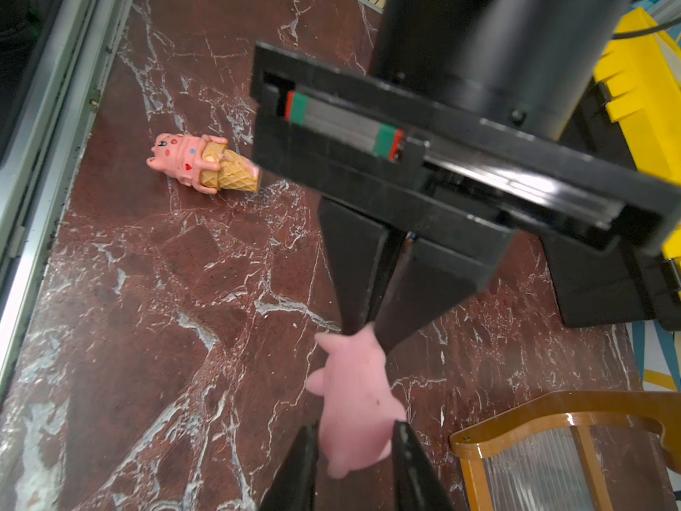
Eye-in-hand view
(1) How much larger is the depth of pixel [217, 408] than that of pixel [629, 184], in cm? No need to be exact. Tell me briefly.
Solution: Around 15cm, I think.
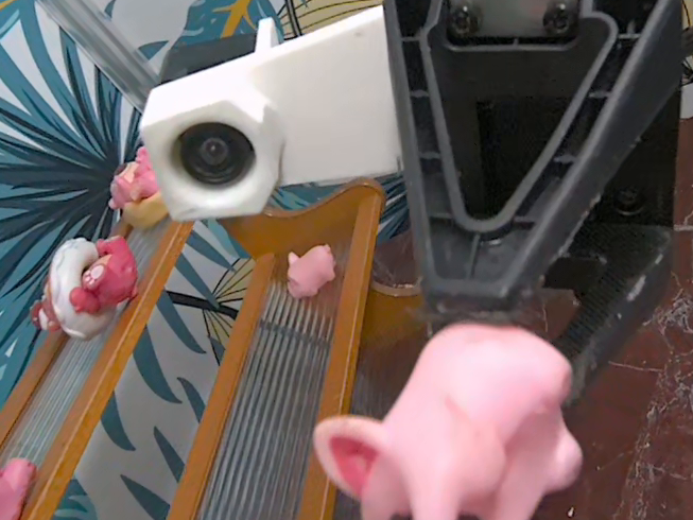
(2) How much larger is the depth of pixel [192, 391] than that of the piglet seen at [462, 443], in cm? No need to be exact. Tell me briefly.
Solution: Around 77cm, I think.
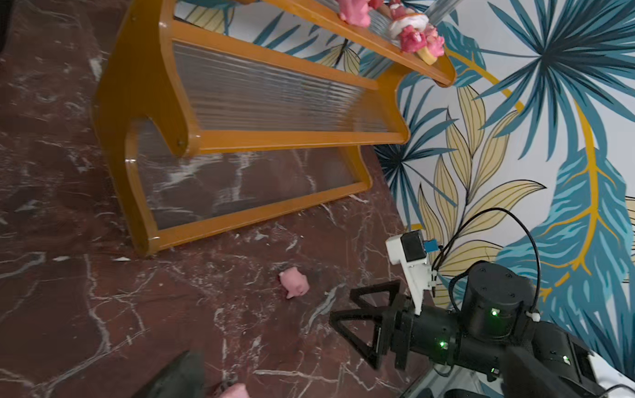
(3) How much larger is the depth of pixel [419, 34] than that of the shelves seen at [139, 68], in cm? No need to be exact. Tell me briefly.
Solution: Around 6cm, I think.
